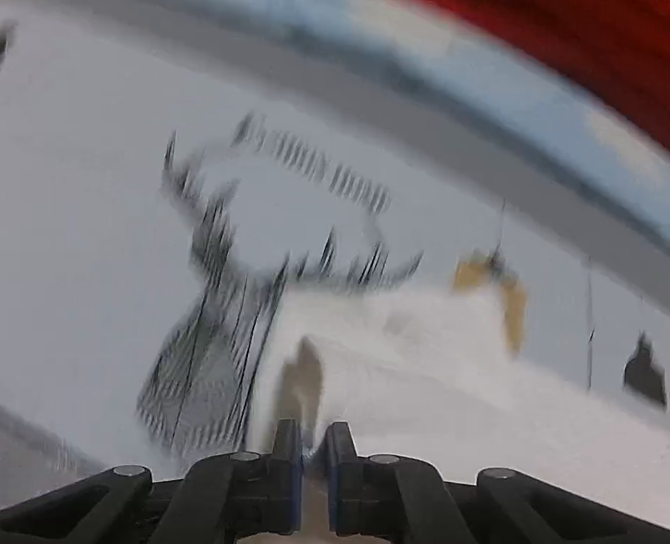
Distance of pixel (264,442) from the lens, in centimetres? 25.4 centimetres
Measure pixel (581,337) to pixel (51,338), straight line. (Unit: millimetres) 365 millimetres
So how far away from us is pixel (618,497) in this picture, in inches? 12.1 inches
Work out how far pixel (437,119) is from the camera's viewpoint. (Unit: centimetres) 47.7 centimetres
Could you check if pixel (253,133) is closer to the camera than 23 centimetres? no
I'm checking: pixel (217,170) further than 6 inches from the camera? yes
